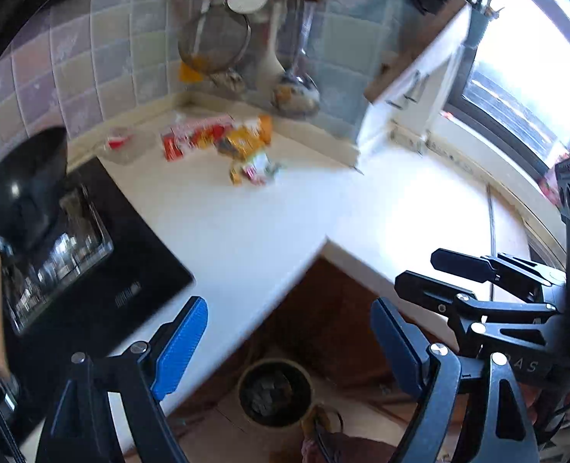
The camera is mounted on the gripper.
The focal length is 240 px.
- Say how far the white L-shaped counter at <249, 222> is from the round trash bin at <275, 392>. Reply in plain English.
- Best guess: 29.1 inches.
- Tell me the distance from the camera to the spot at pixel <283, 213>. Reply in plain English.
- About 12.8 inches.
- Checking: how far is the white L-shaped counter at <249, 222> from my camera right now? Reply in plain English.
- The depth is 12.1 inches.
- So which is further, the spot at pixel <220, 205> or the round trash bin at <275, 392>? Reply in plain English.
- The round trash bin at <275, 392>, I'd say.
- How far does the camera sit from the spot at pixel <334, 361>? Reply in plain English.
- Maybe 22.9 inches.
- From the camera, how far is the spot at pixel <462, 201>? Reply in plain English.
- Around 16.9 inches.
